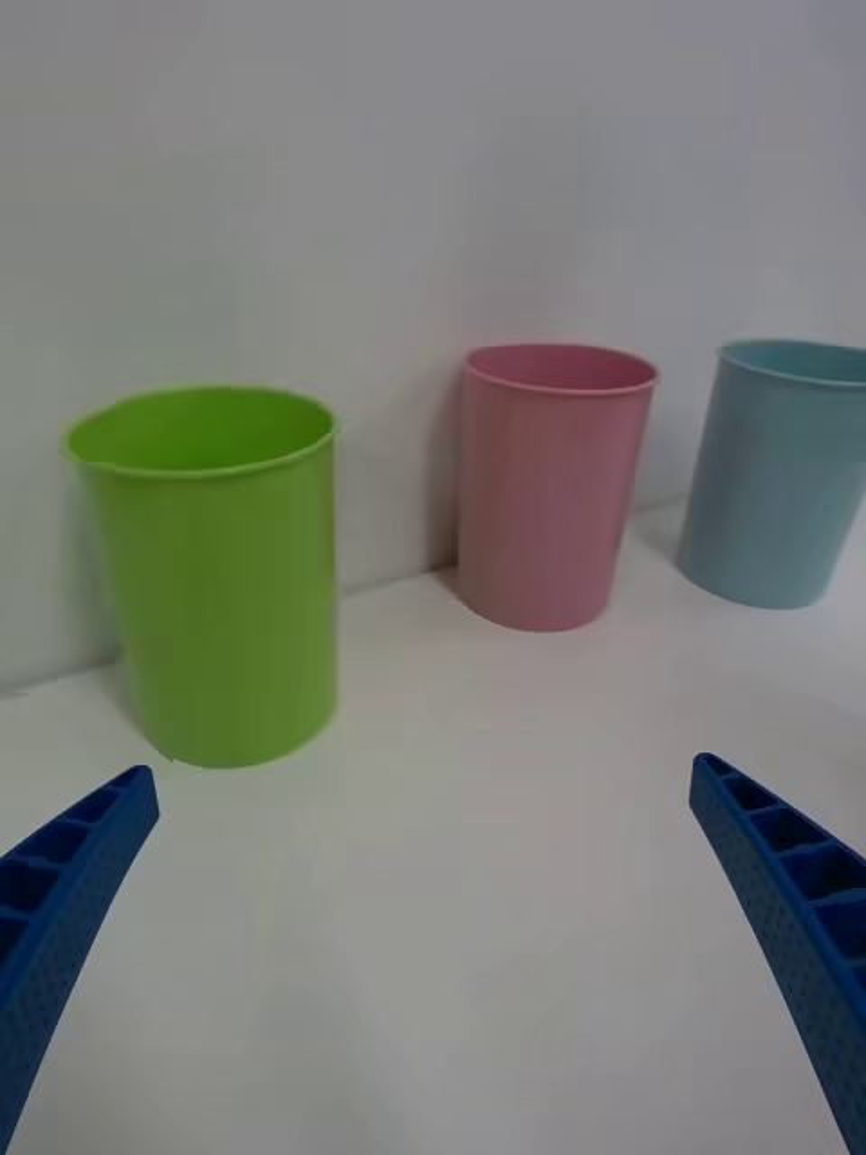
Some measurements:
Prompt: For a narrow frame that holds only half the photo, right or left, which half should go in so the part of the light blue bin located at (x=778, y=479) is excluded?
Response: left

Prompt: Which side should I shove the light blue bin located at (x=778, y=479) from, right or left, so it slides out of the frame across the more distant side edge?
Response: right

Prompt: If a crop mistakenly cut the lime green bin located at (x=224, y=578) out of the photo, which half was kept, left or right?
Response: right

